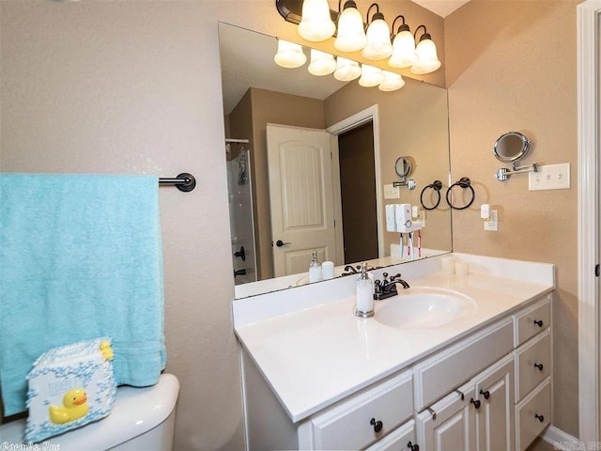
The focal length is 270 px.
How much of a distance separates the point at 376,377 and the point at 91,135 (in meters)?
1.06

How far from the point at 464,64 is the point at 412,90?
1.09 ft

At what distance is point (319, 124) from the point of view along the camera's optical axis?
130 cm

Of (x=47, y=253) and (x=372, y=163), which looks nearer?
(x=47, y=253)

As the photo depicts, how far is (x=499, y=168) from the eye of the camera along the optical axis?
143 centimetres

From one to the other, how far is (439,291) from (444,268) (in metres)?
0.36

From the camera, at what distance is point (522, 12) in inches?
51.2

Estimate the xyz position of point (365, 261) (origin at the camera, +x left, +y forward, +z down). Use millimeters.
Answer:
(-350, 1422, 194)

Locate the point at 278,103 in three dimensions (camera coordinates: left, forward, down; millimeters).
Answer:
(98, 1182, -542)

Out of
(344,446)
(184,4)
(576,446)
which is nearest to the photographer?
(344,446)

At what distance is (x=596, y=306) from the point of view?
119 centimetres

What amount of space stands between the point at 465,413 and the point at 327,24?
60.1 inches

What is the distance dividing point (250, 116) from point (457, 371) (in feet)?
4.01

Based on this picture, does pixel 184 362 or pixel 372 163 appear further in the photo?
pixel 372 163

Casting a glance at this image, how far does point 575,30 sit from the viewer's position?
3.78 ft

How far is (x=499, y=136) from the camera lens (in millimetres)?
1422

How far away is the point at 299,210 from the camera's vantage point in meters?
1.24

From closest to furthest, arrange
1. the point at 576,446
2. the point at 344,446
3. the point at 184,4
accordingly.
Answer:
the point at 344,446 → the point at 184,4 → the point at 576,446

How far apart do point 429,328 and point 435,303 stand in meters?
0.39

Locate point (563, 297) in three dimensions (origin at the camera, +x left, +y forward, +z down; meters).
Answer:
(-1.26, 1.27, 0.34)

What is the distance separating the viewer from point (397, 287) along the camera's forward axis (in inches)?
53.9

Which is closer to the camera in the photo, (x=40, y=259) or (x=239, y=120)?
(x=40, y=259)

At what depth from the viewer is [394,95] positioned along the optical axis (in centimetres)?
152
